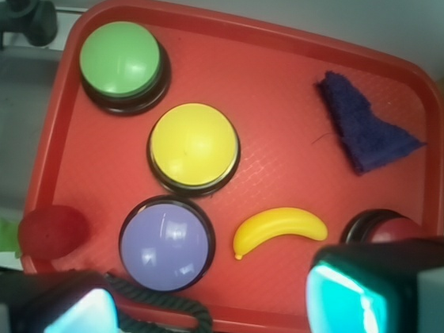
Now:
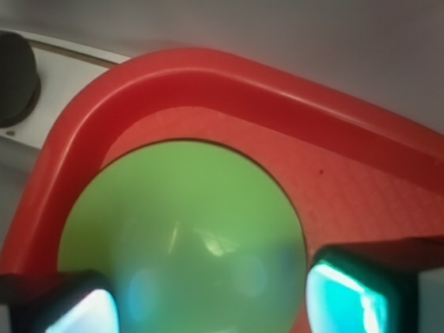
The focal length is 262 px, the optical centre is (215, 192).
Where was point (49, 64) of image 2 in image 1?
[60, 17]
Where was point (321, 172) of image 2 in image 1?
[180, 39]
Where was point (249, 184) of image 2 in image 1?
[138, 30]
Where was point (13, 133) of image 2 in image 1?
[48, 46]
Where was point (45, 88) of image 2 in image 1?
[60, 26]
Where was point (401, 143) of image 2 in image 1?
[206, 19]
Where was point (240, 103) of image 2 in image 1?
[141, 16]
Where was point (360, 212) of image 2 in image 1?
[198, 52]
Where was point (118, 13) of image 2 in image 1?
out of view
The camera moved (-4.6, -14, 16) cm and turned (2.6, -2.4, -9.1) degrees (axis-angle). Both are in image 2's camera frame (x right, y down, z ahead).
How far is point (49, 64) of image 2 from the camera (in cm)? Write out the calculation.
Same point in image 1: (60, 17)
Lens distortion: too large to triangulate
Depth by eye: about 11.9 cm
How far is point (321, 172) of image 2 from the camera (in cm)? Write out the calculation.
Same point in image 1: (180, 39)
Lens distortion: too large to triangulate
Depth by eye: about 11.2 cm
